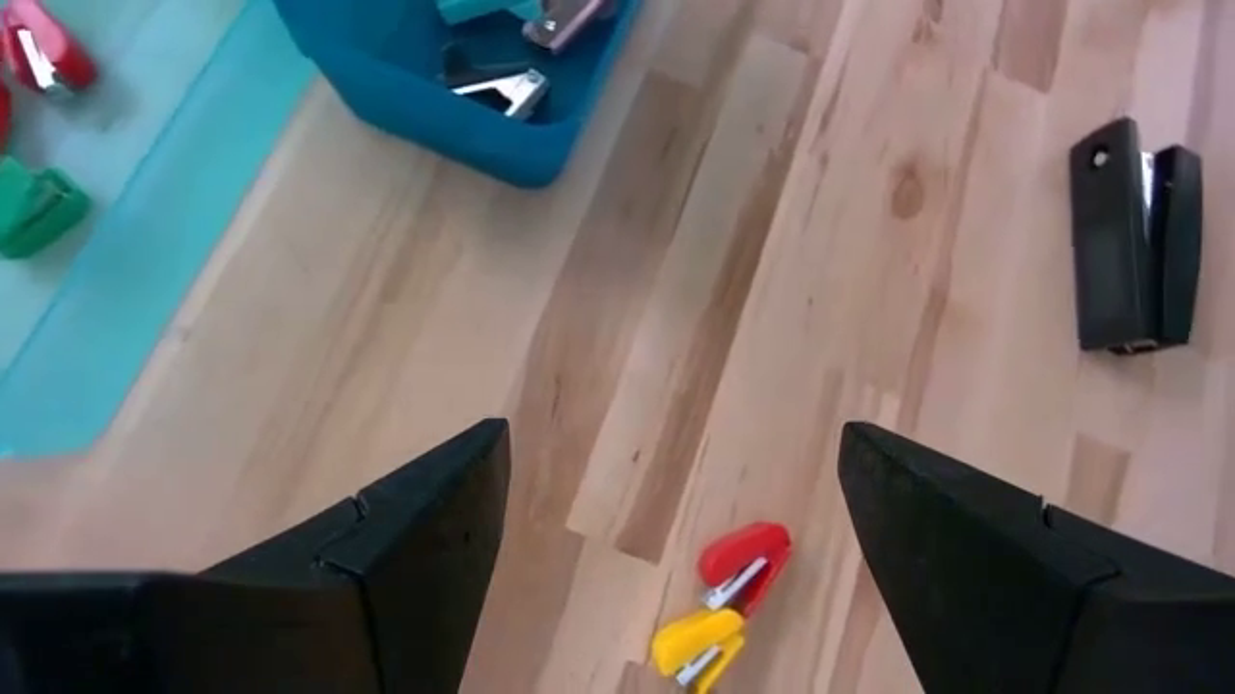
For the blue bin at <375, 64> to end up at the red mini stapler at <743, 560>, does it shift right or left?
Right
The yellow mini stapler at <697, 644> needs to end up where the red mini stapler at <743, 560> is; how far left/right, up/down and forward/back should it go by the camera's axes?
2.1 cm right, 3.0 cm up, 1.3 cm forward
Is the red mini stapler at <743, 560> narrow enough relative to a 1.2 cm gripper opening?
Nope
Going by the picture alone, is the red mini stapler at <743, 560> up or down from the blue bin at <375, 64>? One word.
Down
